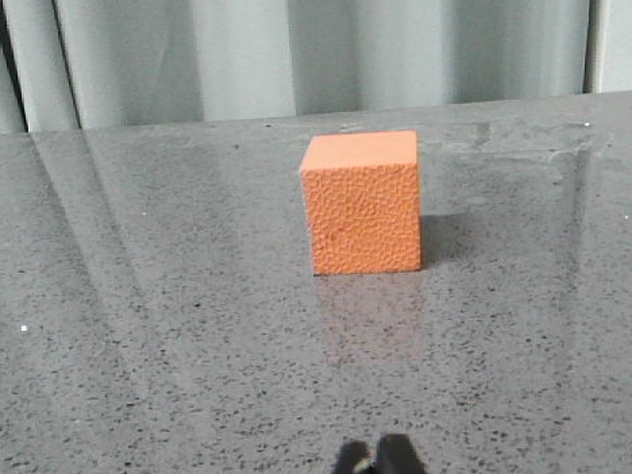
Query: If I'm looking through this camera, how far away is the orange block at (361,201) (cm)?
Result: 33.8 centimeters.
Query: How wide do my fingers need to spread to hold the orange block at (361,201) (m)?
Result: 0.059 meters.
